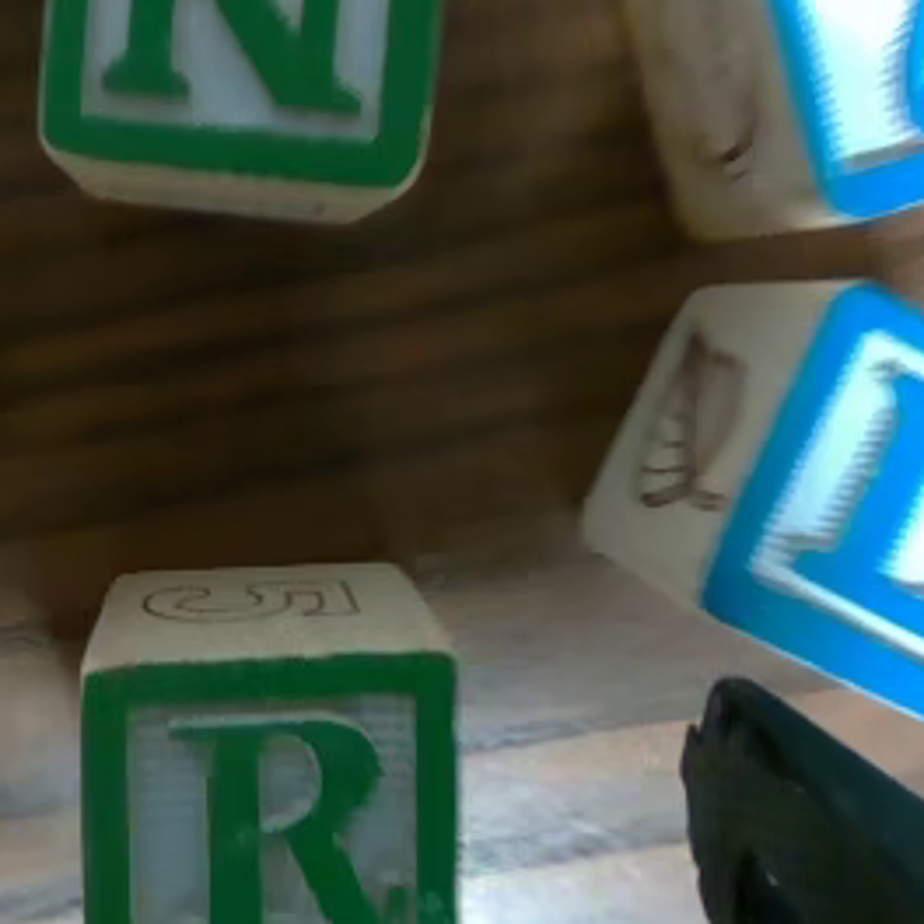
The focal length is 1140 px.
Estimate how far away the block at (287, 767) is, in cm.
8.9
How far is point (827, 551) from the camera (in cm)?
9.2
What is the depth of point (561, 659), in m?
0.122
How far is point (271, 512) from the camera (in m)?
0.119
